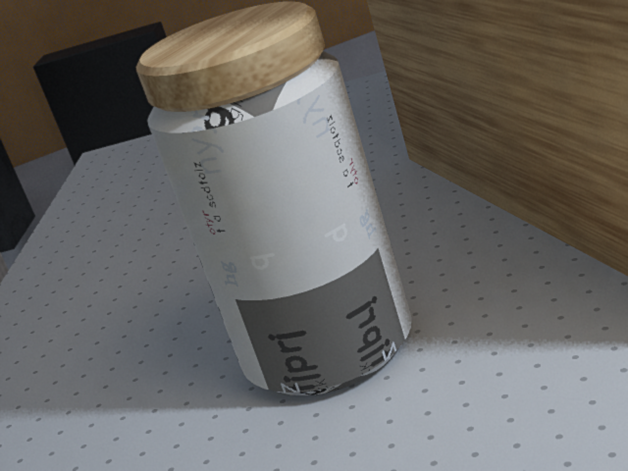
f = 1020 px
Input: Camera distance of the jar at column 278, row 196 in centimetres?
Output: 31.9
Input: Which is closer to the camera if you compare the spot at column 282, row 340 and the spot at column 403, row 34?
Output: spot at column 282, row 340
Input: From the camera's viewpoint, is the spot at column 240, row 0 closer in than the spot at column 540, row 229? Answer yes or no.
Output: no
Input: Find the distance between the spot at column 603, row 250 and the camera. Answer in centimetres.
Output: 37.7
